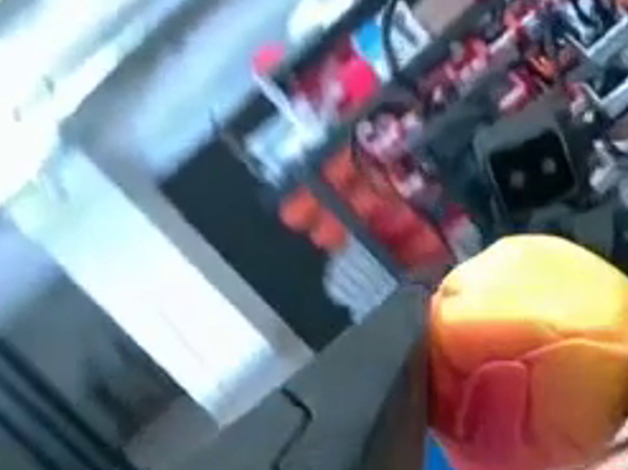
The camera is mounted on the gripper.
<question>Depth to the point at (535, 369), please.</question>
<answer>9.2 cm</answer>
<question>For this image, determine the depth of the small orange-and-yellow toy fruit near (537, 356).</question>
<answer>9.2 cm</answer>
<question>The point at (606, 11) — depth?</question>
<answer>201.9 cm</answer>
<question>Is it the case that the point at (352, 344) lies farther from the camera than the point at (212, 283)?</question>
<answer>no</answer>
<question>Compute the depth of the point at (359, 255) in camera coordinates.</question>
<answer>265.8 cm</answer>
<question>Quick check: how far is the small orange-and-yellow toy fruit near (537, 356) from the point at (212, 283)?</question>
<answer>434.8 cm</answer>
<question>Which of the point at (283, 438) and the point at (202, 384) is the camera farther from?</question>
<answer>the point at (202, 384)</answer>
